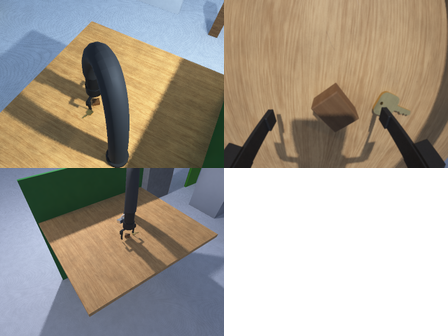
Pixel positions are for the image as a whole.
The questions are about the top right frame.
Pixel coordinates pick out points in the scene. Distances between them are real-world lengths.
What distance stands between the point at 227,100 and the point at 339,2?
0.181m

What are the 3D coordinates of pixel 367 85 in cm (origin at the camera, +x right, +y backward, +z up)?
(3.0, -10.6, -0.1)

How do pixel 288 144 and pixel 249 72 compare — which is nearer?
pixel 249 72

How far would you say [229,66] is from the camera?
0.089 meters

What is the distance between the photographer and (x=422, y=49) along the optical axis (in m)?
0.096

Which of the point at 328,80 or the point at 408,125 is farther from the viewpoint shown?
the point at 408,125

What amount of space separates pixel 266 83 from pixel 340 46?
8.1 cm

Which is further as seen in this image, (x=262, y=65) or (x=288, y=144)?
(x=288, y=144)

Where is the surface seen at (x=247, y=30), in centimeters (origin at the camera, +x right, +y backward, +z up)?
(-8.7, -7.9, 5.4)

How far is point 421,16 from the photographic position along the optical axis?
8.3 centimetres

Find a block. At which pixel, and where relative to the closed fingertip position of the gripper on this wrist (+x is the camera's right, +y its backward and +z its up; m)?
[334, 108], offset (0.006, 0.010, 0.010)

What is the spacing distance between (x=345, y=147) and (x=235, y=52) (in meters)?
0.178

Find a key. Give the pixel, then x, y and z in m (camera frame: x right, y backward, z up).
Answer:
(388, 102), at (0.056, -0.110, -0.020)

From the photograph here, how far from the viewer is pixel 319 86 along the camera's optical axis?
0.340 ft

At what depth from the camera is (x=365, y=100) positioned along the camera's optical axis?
11.2 centimetres

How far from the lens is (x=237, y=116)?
114 mm

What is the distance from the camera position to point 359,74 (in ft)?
0.333

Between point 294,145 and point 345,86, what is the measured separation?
0.354 feet

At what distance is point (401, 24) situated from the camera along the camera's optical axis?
86mm
